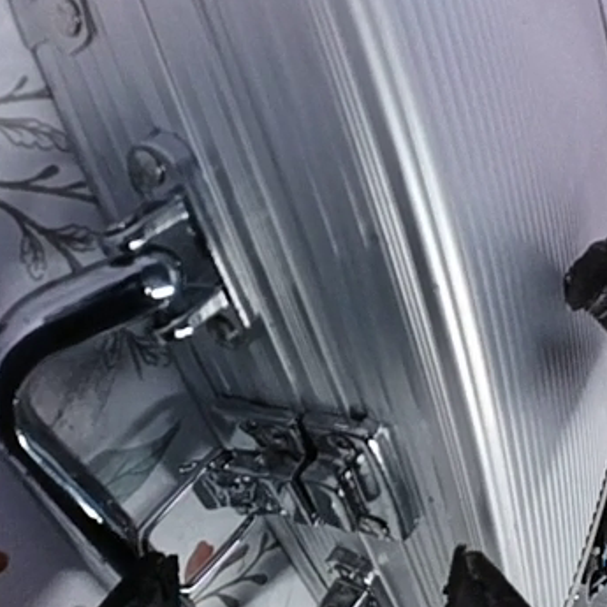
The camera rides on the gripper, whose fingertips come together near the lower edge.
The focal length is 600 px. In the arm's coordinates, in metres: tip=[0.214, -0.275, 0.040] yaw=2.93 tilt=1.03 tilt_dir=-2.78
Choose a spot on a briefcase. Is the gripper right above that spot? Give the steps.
Briefcase: at (331, 74)
Where the gripper would land: (175, 531)
Offset right in the image ≈ -0.025 m (measured in the arm's xy plane; from this camera angle, the point appears right of the landing spot)
Offset up in the image ≈ 0.073 m
Image right, in the arm's axes = (cos(yaw), sin(yaw)) = (cos(2.93), sin(2.93)) = (-0.978, 0.210)
Image up, in the arm's axes = (-sin(yaw), cos(yaw)) = (-0.210, -0.978)
Move = offset right × image right + offset up × image up = -0.025 × (-0.978, 0.210) + 0.073 × (-0.210, -0.978) = (0.009, -0.077) m
Target = tip + move = (0.214, -0.275) + (0.009, -0.077) = (0.223, -0.352) m
Length of the move = √(0.009² + (-0.077)²) = 0.078 m
Lined up (within 0.02 m)? 0.078 ≥ 0.02, so no
